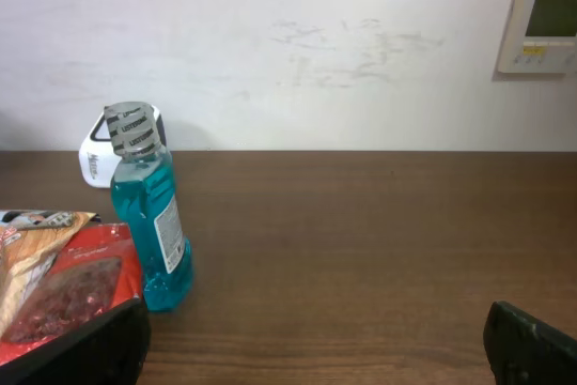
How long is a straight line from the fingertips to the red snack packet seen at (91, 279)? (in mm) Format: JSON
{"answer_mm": 272}
